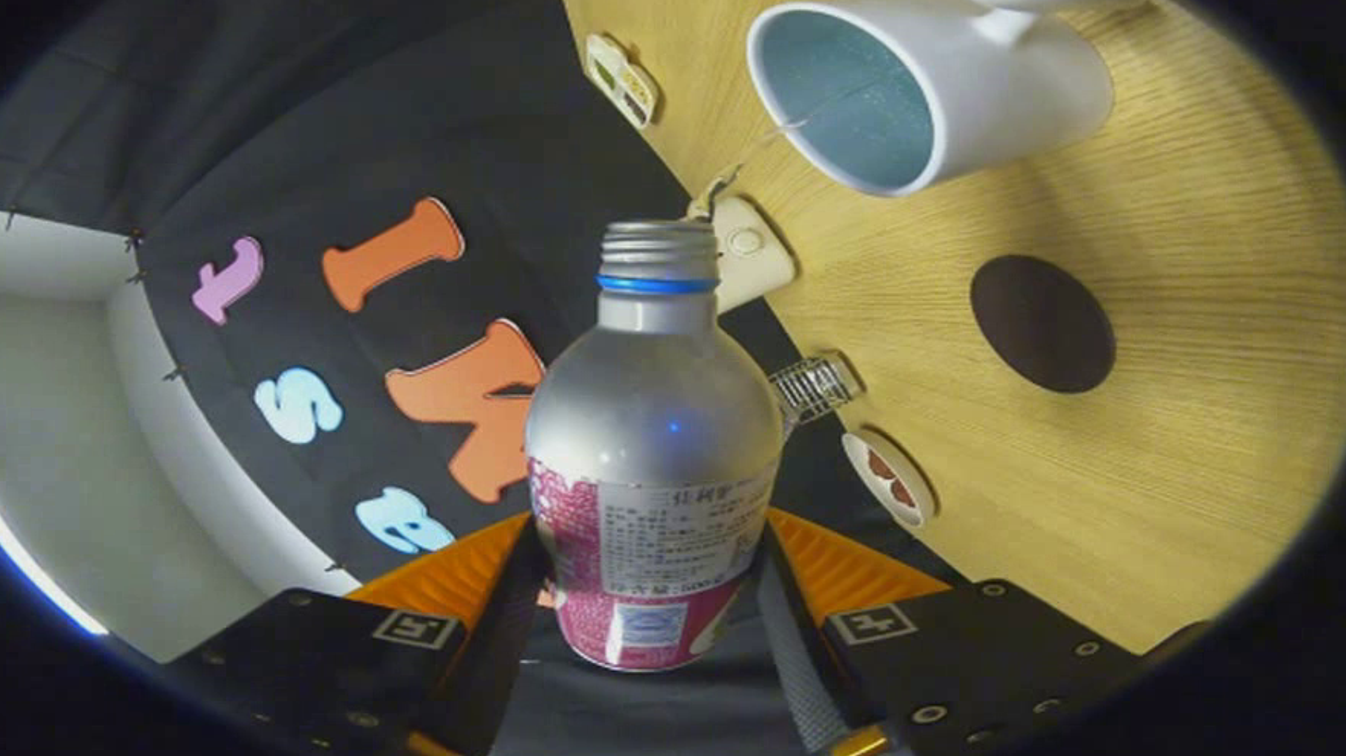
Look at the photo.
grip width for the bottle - 5.8 cm
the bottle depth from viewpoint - 9.8 cm
